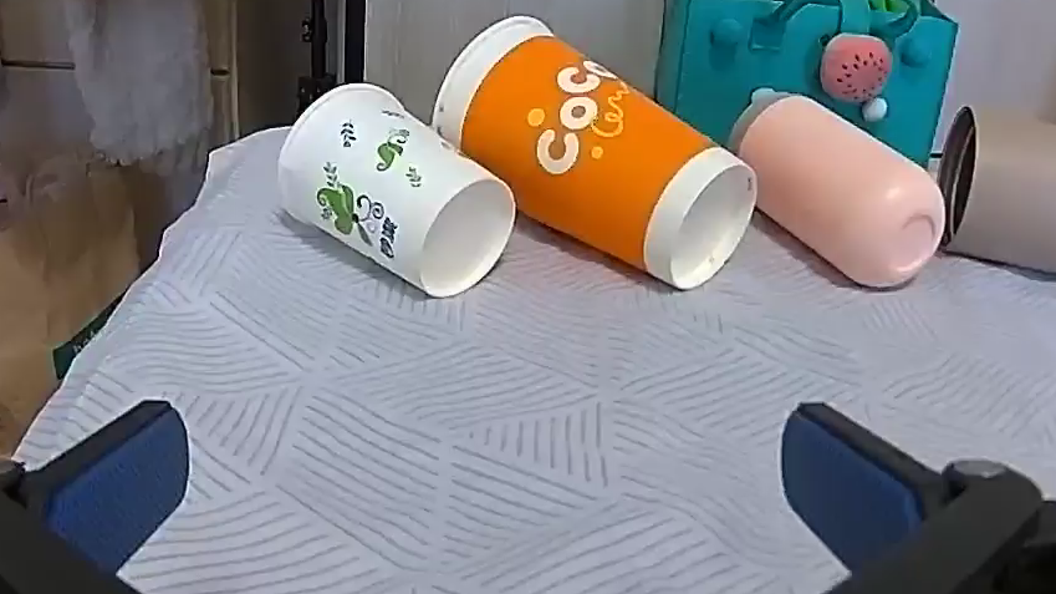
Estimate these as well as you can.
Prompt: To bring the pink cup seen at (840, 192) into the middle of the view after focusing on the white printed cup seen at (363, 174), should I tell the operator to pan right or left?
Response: Right.

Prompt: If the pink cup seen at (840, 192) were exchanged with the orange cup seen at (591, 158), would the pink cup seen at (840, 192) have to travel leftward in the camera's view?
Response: Yes.

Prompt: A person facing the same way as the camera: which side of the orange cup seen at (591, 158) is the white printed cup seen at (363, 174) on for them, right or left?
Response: Left.

